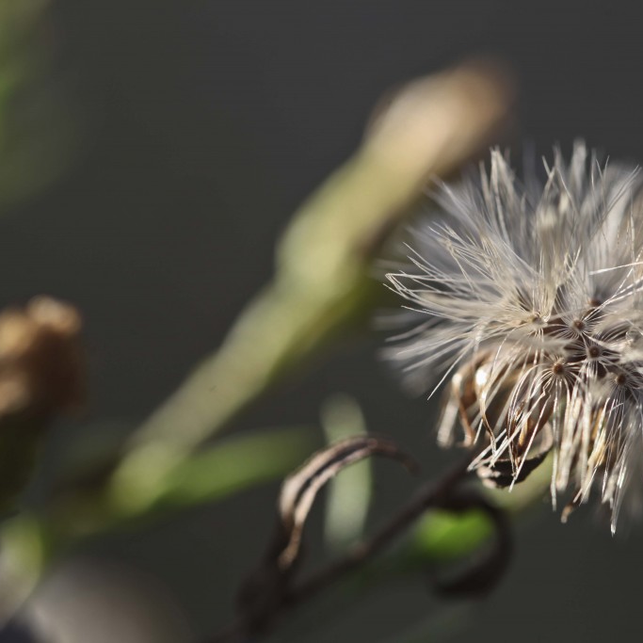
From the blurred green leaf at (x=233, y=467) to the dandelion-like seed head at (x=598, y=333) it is 2 centimetres.
